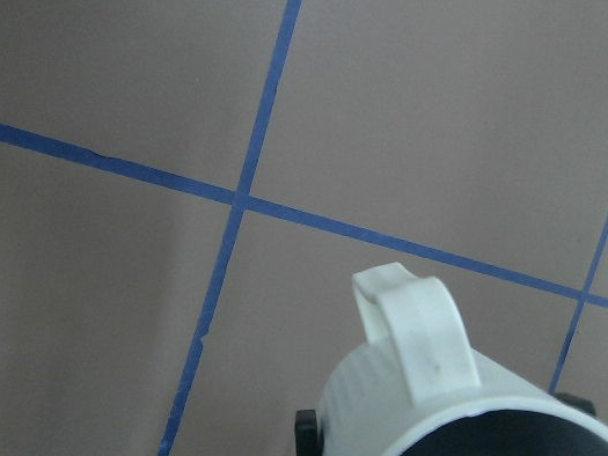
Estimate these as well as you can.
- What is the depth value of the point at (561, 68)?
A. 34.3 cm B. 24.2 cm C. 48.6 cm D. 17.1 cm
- C
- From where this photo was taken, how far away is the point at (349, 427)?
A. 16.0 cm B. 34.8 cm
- A
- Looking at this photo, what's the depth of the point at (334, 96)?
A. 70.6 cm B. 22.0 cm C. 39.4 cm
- C
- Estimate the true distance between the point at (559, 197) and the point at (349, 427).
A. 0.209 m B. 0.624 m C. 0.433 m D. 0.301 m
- C
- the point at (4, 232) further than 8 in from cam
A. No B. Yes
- B
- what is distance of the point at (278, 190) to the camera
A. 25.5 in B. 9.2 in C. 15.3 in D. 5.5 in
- C
